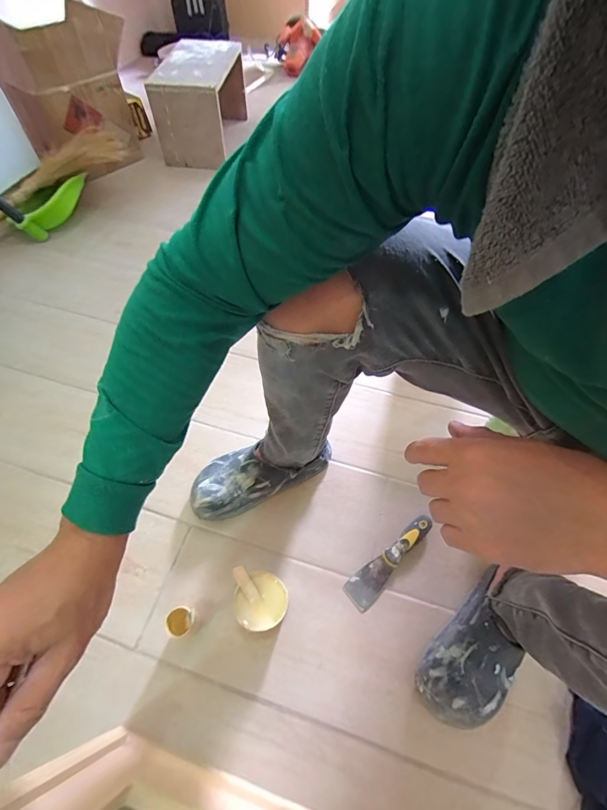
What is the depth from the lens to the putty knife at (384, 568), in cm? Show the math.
Edge pixels: (431, 520), (351, 601)
Physical size parallel to the image plane ≈ 19.9 cm
Apparent size = √((431 - 351)² + (601 - 520)²) = 114 px
Focal length ≈ 360 px
Depth = focal length · physical size / apparent size = 360 · 19.9 / 114 = 62.8 cm
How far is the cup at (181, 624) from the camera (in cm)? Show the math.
Edge pixels: (179, 605), (179, 638)
Physical size parallel to the image plane ≈ 4.9 cm
Apparent size = 638 - 605 = 33 px
Depth = focal length · physical size / apparent size = 360 · 4.9 / 33 = 53.5 cm
